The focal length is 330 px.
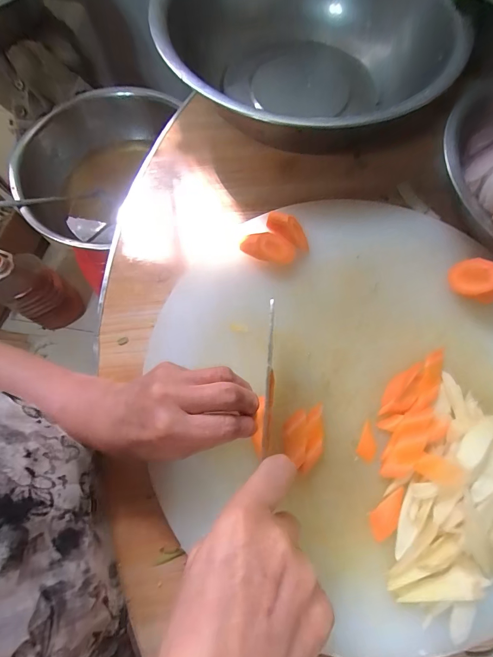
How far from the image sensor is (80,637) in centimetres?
21.9

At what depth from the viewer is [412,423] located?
29.3cm

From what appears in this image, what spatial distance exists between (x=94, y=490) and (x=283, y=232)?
301 mm

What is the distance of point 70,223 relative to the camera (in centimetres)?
65.0

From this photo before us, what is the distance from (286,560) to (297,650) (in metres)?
0.04

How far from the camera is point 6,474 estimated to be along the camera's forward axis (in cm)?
21.9

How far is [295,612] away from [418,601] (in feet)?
0.50

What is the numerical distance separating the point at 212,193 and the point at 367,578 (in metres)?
0.43

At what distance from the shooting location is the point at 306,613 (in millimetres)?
172

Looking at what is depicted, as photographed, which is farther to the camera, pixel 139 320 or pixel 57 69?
pixel 57 69

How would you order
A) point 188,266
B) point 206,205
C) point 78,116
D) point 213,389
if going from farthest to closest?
point 78,116 → point 206,205 → point 188,266 → point 213,389

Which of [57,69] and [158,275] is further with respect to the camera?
[57,69]

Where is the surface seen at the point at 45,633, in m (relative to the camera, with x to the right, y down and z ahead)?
(-0.117, 0.177, 0.201)

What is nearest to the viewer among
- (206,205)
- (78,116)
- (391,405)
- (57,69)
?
(391,405)

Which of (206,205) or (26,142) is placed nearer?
(206,205)

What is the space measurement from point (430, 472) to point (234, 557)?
18.4 centimetres

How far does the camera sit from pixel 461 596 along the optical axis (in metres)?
0.24

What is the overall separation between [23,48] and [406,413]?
2.757 ft

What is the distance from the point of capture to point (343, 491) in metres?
0.29

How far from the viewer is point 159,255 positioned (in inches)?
15.92

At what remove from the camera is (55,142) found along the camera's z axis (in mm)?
680

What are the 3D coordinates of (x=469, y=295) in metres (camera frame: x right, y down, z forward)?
(0.223, -0.033, 0.321)

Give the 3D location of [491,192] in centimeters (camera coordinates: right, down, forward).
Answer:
(23.7, -13.1, 30.8)
